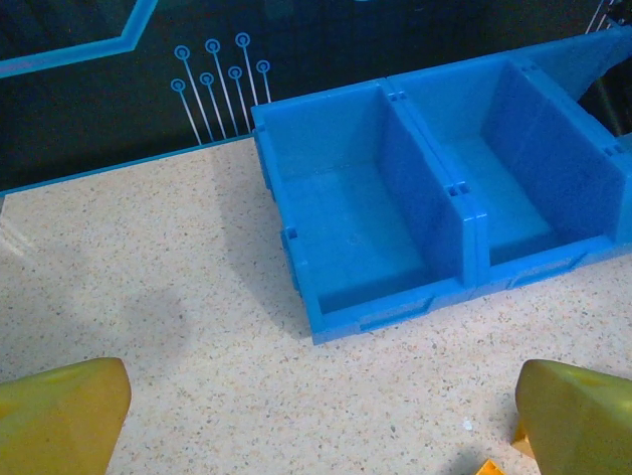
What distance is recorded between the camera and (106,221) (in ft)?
1.585

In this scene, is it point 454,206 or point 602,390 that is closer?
point 602,390

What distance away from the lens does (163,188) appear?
20.00 inches

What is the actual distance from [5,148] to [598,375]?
63.2 centimetres

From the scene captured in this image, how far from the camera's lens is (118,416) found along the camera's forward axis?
0.294 feet

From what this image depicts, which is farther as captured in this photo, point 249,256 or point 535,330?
point 249,256

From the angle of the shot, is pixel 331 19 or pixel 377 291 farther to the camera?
pixel 331 19

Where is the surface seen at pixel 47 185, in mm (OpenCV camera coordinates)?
(-364, -70, 524)

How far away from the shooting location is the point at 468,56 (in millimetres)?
575

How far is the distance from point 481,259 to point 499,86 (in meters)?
0.242

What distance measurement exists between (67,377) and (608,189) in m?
0.422

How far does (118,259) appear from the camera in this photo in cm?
45.0

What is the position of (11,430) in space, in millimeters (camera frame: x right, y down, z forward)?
(-48, 30, 61)

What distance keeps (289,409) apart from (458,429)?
0.482 feet

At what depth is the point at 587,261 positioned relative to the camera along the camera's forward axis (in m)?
0.374

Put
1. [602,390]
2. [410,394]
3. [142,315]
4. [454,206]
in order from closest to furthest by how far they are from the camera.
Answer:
1. [602,390]
2. [454,206]
3. [410,394]
4. [142,315]

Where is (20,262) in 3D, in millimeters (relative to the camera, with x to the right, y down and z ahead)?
(-350, 29, 457)

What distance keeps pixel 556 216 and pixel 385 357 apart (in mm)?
244

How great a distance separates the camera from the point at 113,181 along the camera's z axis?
0.520 metres

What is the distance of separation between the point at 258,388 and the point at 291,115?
28.1 centimetres

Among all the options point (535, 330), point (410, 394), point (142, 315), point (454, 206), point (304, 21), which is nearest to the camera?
point (454, 206)

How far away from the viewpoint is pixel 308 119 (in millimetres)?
435

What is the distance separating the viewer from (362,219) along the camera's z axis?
1.504 ft
